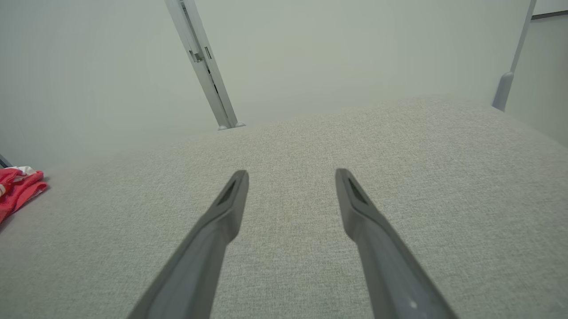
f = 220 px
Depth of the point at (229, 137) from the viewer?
43.0 cm

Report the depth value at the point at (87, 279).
22.2 cm

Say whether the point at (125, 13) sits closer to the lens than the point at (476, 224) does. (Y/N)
N

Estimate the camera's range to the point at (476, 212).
19.6 cm

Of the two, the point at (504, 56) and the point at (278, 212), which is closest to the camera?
The point at (278, 212)

